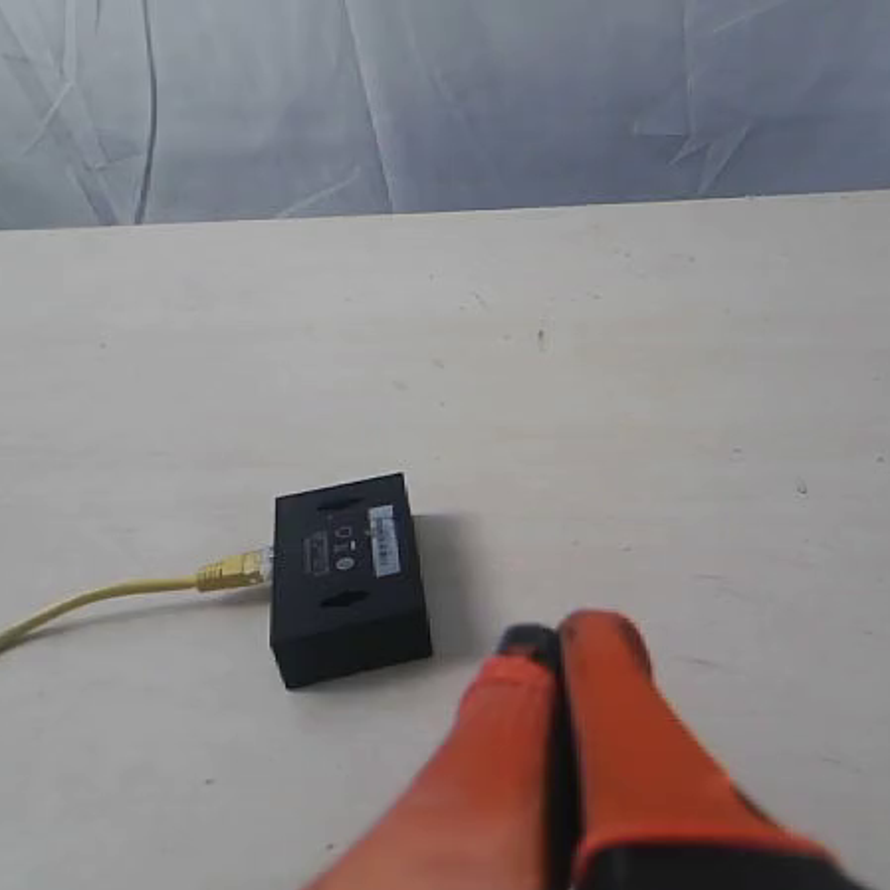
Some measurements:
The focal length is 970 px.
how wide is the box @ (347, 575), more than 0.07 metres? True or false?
False.
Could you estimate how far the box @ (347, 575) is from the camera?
About 359 millimetres.
